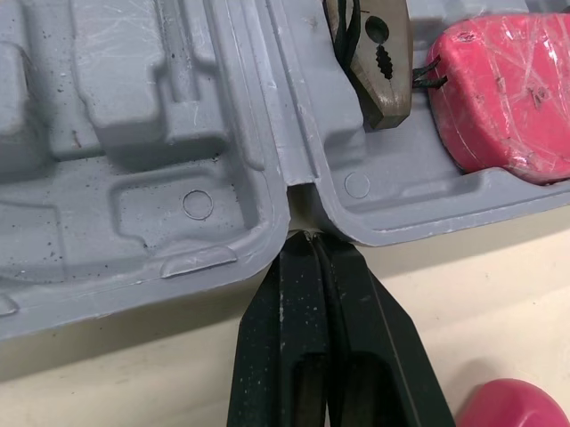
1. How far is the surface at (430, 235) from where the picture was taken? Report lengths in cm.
9.1 cm
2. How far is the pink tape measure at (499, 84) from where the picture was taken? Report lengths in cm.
10.5 cm
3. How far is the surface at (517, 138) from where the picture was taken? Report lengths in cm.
10.1 cm
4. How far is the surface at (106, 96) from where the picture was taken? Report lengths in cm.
8.0 cm
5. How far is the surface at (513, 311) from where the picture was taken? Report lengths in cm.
11.2 cm
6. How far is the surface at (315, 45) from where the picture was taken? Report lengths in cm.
9.7 cm
